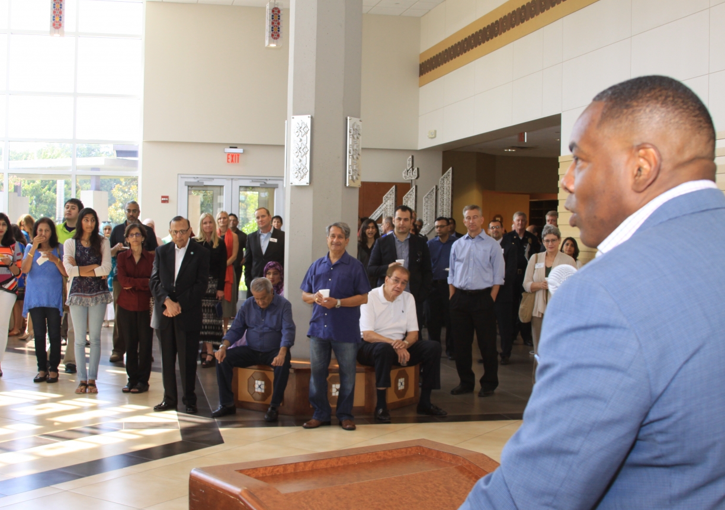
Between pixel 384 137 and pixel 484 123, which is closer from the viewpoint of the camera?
pixel 484 123

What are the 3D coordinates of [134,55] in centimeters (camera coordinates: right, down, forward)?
(-461, -403, 1313)

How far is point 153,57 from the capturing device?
12.4 m

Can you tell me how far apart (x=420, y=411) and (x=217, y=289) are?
2770 millimetres

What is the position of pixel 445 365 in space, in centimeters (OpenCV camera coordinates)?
(98, 130, 761)

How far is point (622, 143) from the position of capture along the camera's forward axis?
895 millimetres

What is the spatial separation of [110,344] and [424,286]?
171 inches

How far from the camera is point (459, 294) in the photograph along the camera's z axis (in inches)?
242

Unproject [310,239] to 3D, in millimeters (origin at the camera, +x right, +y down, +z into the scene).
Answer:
(-450, -137, 5558)

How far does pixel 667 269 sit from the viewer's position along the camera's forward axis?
2.57 ft

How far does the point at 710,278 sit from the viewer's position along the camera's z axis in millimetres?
780

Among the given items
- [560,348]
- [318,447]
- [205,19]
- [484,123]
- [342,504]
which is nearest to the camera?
[560,348]

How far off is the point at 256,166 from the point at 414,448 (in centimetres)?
1143

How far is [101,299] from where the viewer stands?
5868 millimetres

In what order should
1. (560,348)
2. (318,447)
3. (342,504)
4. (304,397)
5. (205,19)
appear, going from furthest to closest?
1. (205,19)
2. (304,397)
3. (318,447)
4. (342,504)
5. (560,348)

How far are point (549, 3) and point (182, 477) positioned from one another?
25.6 feet

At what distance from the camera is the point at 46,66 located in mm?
12970

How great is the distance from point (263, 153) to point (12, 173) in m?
5.09

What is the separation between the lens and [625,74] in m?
7.36

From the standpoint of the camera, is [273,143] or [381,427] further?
[273,143]

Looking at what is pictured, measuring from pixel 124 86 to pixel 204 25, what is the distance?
2.11 m

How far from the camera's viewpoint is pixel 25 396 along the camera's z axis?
18.6 ft

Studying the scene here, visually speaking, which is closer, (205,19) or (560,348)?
(560,348)
